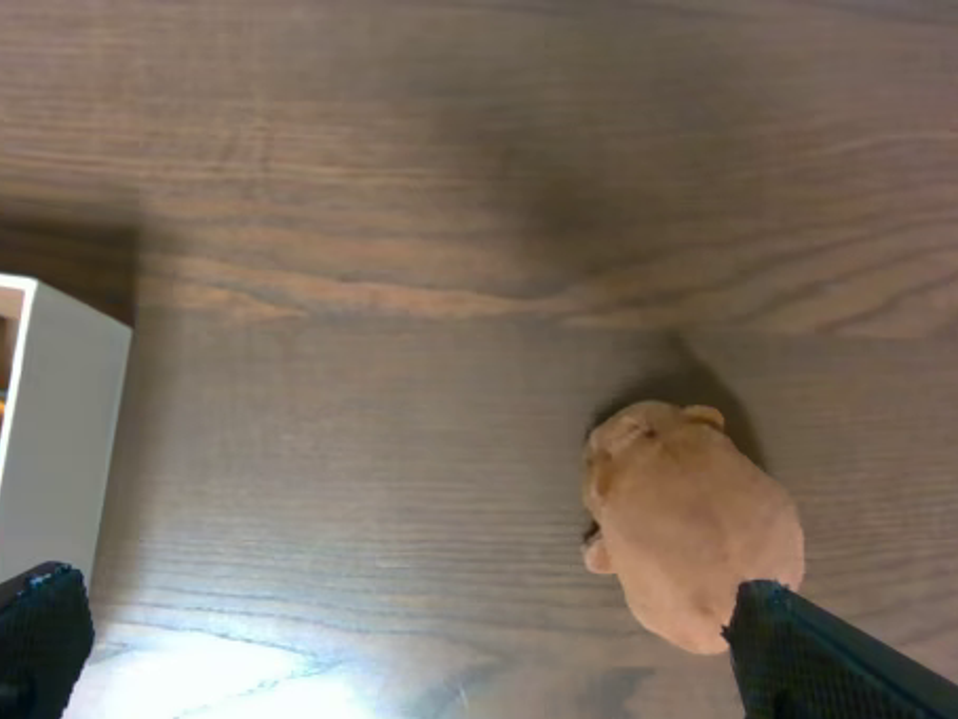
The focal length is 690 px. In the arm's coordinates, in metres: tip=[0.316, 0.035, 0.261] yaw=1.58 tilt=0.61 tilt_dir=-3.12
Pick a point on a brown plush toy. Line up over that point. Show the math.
Brown plush toy: at (693, 513)
Spot straight below the gripper: (407, 533)
Gap right in the image ≈ 0.120 m
Gap up in the image ≈ 0.013 m
Image right, in the arm's axes = (cos(yaw), sin(yaw)) = (cos(1.58), sin(1.58)) = (-0.009, 1.000)
Image up, in the arm's axes = (-sin(yaw), cos(yaw)) = (-1.000, -0.009)
Move = gap right × image right + gap up × image up = 0.120 × (-0.009, 1.000) + 0.013 × (-1.000, -0.009) = (-0.014, 0.120) m
Target = tip + move = (0.316, 0.035) + (-0.014, 0.120) = (0.302, 0.155) m
Length of the move = √((-0.014)² + 0.120²) = 0.121 m
Lined up already (within 0.02 m)? 0.121 ≥ 0.02, so no
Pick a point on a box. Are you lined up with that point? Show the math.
Box: at (45, 344)
Spot straight below the gripper: (407, 533)
Gap right in the image ≈ -0.154 m
Gap up in the image ≈ 0.080 m
Image right, in the arm's axes = (cos(yaw), sin(yaw)) = (cos(1.58), sin(1.58)) = (-0.009, 1.000)
Image up, in the arm's axes = (-sin(yaw), cos(yaw)) = (-1.000, -0.009)
Move = gap right × image right + gap up × image up = -0.154 × (-0.009, 1.000) + 0.080 × (-1.000, -0.009) = (-0.079, -0.155) m
Target = tip + move = (0.316, 0.035) + (-0.079, -0.155) = (0.237, -0.120) m
Length of the move = √((-0.079)² + (-0.155)²) = 0.174 m
Lined up (within 0.02 m)? 0.174 ≥ 0.02, so no
